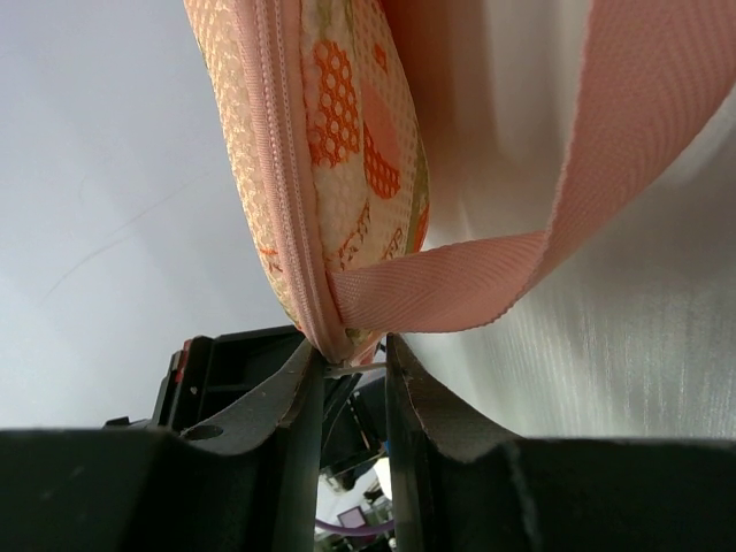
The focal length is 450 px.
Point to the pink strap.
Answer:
[552,230]

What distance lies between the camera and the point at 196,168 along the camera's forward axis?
2.002 feet

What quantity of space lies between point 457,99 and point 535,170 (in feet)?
0.121

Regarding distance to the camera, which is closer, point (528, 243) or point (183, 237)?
point (528, 243)

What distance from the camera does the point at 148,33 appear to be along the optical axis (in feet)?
1.730

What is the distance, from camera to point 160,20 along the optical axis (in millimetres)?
524

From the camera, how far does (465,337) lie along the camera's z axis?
24.2cm

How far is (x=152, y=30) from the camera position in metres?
0.527

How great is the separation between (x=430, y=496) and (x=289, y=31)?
7.3 centimetres

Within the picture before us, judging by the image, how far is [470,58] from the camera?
0.360 feet

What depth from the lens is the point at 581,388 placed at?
0.437ft

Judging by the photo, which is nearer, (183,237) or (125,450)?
(125,450)

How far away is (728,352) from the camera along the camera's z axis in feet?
0.241

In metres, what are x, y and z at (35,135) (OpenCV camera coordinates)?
(-0.404, -0.176, 0.540)

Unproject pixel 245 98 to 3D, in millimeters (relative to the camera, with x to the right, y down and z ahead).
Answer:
(-23, -34, 83)

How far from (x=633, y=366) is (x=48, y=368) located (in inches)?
31.46

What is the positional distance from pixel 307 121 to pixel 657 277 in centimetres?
7.0

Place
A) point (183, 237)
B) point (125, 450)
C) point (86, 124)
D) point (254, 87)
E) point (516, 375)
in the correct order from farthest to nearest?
point (183, 237), point (86, 124), point (516, 375), point (254, 87), point (125, 450)
